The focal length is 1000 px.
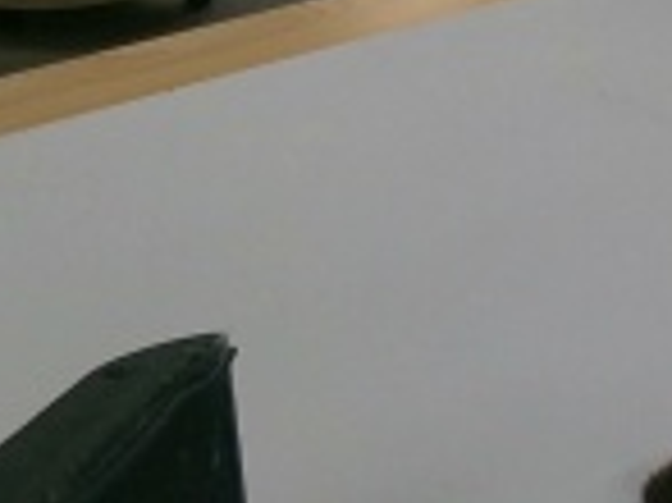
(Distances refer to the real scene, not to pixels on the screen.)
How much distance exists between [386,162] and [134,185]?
0.092m

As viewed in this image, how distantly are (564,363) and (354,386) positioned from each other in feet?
0.200

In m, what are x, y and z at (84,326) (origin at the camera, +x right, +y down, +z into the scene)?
(-0.075, 0.024, 0.330)

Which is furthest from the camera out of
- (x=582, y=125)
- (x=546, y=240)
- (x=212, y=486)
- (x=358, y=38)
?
(x=358, y=38)

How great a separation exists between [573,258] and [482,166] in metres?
0.064

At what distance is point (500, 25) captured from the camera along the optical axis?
0.458m

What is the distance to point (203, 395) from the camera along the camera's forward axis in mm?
86

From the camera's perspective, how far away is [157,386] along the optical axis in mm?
84

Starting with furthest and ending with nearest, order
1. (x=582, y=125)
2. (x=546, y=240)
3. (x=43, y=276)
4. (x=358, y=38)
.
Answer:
(x=358, y=38)
(x=582, y=125)
(x=43, y=276)
(x=546, y=240)

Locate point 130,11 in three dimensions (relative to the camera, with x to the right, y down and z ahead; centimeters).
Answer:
(-36.6, -44.4, 201.7)

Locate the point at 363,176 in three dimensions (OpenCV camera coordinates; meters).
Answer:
(0.012, -0.028, 0.376)

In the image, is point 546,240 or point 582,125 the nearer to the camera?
point 546,240

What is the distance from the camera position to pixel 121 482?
75 mm

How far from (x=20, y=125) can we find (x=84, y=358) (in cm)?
19.2

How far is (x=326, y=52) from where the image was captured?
0.456 m

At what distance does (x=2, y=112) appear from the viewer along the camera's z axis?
0.490 m

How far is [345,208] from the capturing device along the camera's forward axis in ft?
1.180

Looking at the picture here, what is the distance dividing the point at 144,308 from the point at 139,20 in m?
1.736

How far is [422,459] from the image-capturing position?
10.36 inches

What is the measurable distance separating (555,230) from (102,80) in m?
0.255

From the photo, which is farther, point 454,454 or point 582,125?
point 582,125

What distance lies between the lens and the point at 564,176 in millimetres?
357
